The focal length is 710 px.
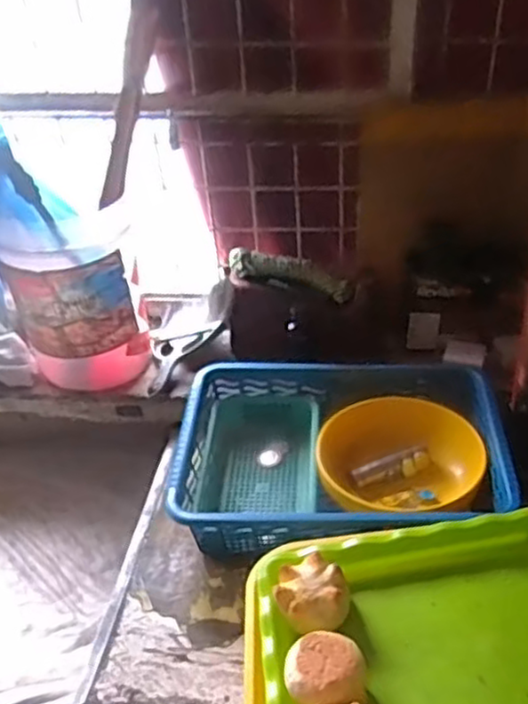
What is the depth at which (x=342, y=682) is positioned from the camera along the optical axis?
49.7 cm

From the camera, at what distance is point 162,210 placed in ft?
3.148

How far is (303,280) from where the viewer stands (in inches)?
36.51

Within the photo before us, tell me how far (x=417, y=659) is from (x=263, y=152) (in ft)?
1.995

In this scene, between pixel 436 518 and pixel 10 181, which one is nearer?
pixel 436 518

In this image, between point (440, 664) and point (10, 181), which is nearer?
point (440, 664)

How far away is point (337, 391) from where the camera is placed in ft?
2.881

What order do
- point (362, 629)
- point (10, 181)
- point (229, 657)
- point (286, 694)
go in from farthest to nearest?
1. point (10, 181)
2. point (229, 657)
3. point (362, 629)
4. point (286, 694)

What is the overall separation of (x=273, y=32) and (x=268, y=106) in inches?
2.96

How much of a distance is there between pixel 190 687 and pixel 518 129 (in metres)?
0.716

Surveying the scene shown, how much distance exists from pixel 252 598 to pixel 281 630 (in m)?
0.047

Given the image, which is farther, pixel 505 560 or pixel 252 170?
pixel 252 170

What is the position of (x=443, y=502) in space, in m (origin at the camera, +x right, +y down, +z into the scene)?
(0.208, 0.174, 0.786)

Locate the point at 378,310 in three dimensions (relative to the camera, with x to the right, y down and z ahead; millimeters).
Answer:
(152, -51, 931)

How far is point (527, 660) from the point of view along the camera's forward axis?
0.538 m

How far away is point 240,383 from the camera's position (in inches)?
35.10

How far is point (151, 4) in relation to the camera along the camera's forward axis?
0.796 meters

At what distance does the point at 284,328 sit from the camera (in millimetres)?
921

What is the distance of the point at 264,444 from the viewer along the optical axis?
2.908 feet

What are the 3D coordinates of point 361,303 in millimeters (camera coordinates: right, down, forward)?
(129, -59, 929)

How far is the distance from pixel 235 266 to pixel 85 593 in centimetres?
44.1

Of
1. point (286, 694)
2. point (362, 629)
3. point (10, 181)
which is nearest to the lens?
point (286, 694)

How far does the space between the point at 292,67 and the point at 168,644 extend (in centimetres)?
62.4
